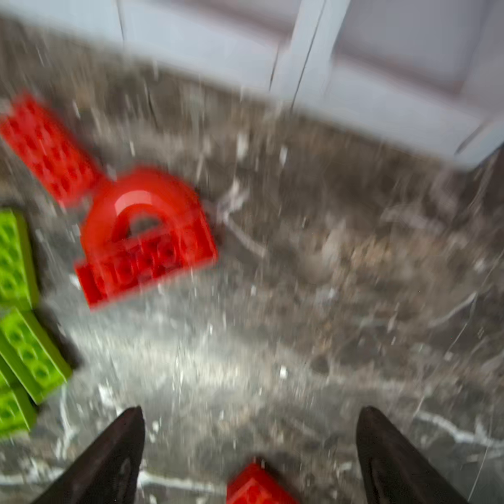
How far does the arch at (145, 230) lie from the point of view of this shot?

8.4 inches

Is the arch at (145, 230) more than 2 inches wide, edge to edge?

yes

